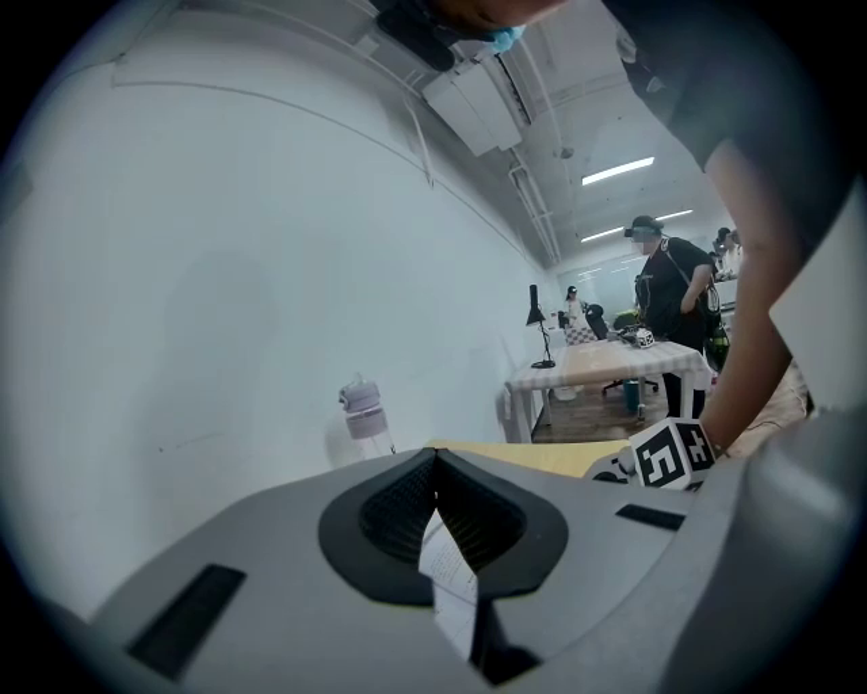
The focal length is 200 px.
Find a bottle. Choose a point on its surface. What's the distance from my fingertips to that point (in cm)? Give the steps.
Where the fingertips would meet: at (448, 441), depth ≈ 11.0 cm
Bottle: at (359, 399), depth ≈ 38.7 cm
Ahead = object depth − fingertip depth = 38.7 − 11.0 = 27.7 cm
Right of the fingertips ≈ -15.5 cm
Down from the fingertips ≈ 4.9 cm
Distance = √(ahead² + right² + down²) = √(27.7² + (-15.5)² + 4.9²) = 32.1 cm
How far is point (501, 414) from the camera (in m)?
1.251
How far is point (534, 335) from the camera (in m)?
2.444
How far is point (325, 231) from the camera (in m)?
0.536
